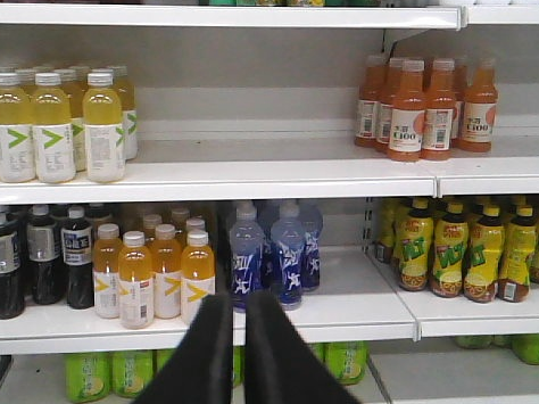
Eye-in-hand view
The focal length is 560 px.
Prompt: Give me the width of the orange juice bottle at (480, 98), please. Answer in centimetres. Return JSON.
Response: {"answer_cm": 6.4}

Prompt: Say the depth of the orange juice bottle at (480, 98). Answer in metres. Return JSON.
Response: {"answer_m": 1.171}

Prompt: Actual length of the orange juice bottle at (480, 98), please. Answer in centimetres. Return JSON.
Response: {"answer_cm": 19.2}

